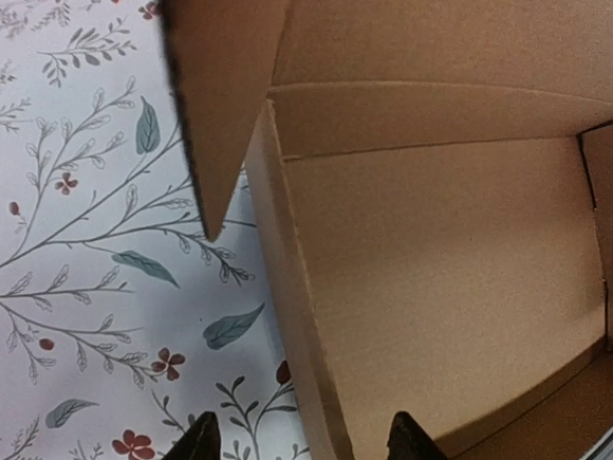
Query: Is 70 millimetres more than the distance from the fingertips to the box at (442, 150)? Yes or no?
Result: No
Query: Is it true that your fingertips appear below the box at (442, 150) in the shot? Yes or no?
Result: Yes
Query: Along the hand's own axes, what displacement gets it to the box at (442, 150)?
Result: Right 76 millimetres / up 57 millimetres / forward 128 millimetres
